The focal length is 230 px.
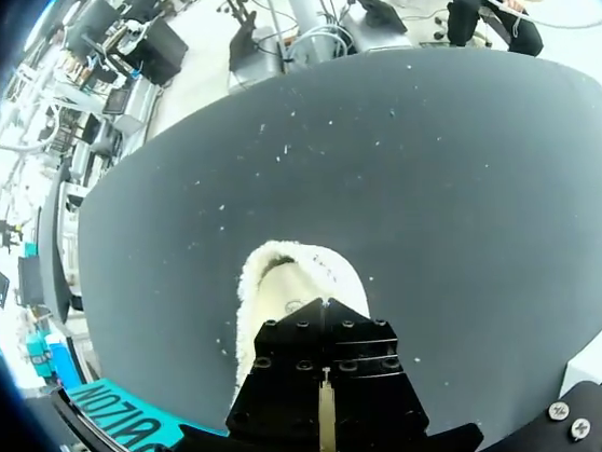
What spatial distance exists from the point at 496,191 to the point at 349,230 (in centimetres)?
12.9

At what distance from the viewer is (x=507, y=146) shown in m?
0.129

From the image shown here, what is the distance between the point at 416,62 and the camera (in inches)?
6.37

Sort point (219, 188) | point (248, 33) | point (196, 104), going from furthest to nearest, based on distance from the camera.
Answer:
1. point (196, 104)
2. point (248, 33)
3. point (219, 188)

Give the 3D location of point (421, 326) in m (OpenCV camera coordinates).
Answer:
(0.087, 0.076, 0.140)

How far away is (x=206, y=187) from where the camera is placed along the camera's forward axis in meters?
0.209

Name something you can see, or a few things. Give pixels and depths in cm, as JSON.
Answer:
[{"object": "shoe", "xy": [285, 285], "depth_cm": 13.1}]

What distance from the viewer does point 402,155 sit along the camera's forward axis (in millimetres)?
158

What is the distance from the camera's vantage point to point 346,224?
6.51 inches

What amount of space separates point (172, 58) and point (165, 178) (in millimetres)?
1982

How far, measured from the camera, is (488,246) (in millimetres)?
131

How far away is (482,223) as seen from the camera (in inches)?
5.27

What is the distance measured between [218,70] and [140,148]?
144.2 cm

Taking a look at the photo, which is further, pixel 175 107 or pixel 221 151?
pixel 175 107

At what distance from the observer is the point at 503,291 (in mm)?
122

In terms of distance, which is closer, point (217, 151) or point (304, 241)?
point (304, 241)

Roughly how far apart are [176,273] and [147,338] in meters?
0.121

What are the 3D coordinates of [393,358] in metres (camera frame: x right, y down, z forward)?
(0.032, 0.048, 0.067)
